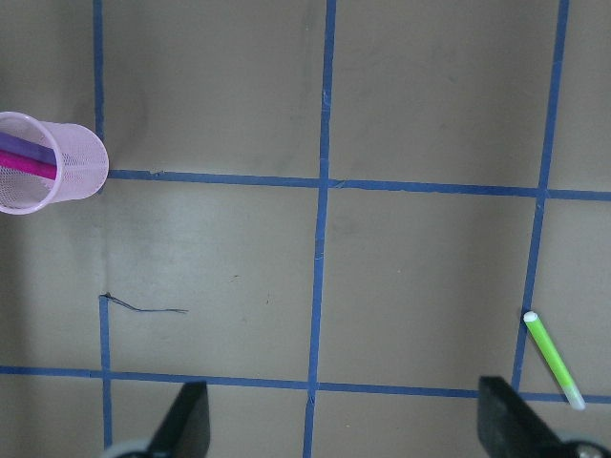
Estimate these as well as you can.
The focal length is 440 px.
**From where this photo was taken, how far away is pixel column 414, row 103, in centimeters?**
47 centimeters

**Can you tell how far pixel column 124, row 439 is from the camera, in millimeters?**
544 millimeters

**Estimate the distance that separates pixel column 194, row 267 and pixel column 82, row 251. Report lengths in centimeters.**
13 centimeters

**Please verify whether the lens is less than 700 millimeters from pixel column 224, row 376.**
yes

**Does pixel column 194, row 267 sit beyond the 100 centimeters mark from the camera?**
no

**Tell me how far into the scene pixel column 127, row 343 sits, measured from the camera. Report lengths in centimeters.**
52 centimeters

